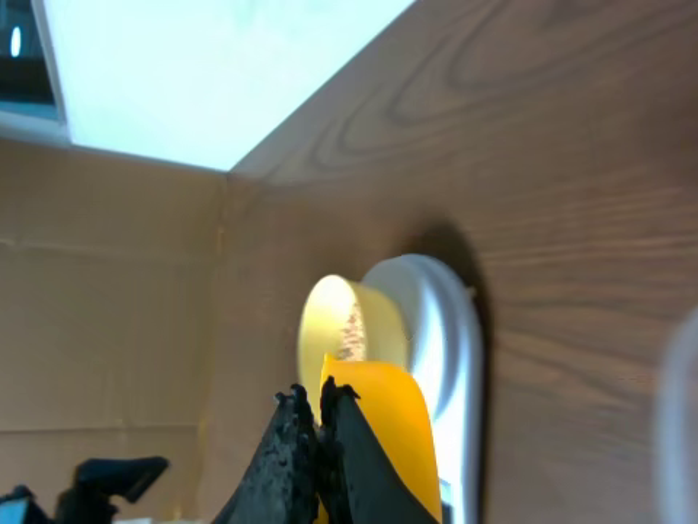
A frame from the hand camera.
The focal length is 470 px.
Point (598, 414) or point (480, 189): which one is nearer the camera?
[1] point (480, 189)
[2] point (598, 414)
2
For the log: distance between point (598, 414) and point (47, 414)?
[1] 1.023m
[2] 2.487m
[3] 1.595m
1
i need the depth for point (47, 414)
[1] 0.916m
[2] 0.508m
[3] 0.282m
1
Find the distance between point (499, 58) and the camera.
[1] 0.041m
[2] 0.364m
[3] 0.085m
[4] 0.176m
2
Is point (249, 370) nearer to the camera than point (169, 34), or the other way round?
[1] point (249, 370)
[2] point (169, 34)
2
